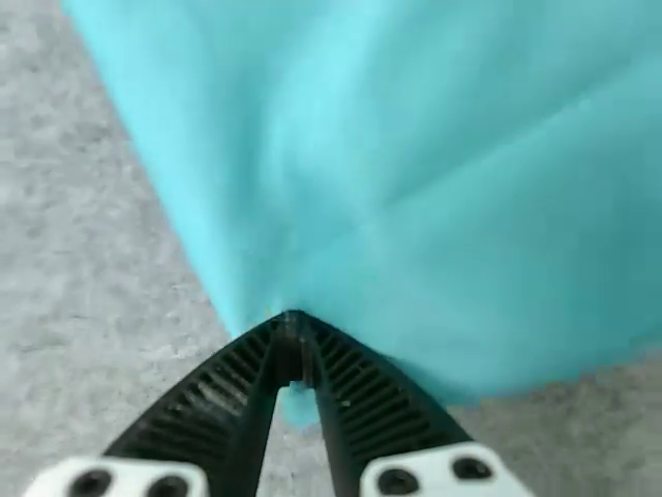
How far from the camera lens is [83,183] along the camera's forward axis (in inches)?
4.79

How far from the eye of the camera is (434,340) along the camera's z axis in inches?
4.78

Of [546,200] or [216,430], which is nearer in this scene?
[216,430]

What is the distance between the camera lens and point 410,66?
0.11 m

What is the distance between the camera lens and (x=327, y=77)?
10.9 cm

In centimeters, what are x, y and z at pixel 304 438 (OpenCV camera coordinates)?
(-0.4, 5.6, 13.7)

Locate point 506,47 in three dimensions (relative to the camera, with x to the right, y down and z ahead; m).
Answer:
(0.042, -0.044, 0.107)

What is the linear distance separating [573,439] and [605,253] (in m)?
0.06

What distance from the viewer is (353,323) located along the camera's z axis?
0.398ft

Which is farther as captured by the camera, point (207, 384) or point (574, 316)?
point (574, 316)

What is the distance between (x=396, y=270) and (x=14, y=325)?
0.10 meters

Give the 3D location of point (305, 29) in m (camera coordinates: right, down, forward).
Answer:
(-0.003, -0.049, 0.107)

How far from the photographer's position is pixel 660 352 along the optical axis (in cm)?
13.0

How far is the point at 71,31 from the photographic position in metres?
0.11

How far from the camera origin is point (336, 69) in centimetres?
10.9

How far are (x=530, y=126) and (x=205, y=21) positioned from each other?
7.8 centimetres

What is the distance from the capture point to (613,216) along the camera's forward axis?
11.4 centimetres

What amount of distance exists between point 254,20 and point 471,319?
0.291 feet

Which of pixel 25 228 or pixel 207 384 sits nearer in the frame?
pixel 207 384

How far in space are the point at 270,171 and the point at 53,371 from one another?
0.277 feet

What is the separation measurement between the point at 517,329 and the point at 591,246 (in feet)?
0.09
